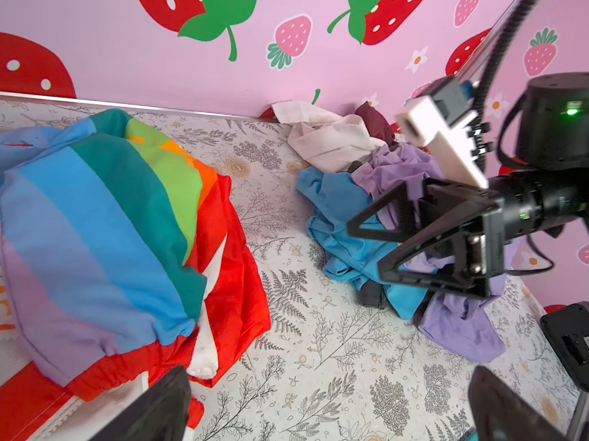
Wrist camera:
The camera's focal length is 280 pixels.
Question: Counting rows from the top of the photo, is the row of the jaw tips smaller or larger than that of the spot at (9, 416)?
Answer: smaller

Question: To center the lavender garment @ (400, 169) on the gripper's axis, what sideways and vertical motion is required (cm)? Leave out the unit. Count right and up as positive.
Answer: 10.8, -4.9

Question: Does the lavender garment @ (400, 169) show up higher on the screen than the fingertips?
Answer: yes

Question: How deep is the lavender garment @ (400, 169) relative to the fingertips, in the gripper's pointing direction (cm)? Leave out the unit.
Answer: 35.7

